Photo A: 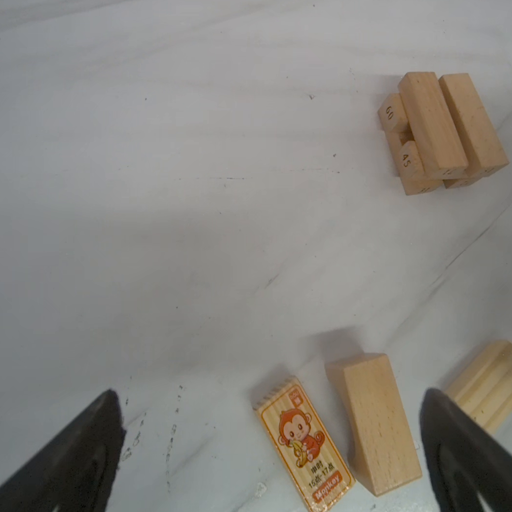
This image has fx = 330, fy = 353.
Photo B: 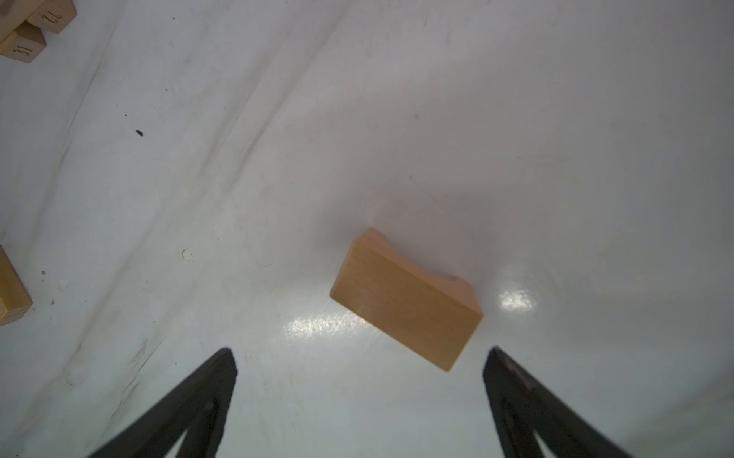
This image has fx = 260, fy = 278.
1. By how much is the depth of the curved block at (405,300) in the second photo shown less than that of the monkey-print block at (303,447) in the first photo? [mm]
72
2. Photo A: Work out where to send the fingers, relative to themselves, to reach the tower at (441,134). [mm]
121 to the right; 37 up; 167 forward
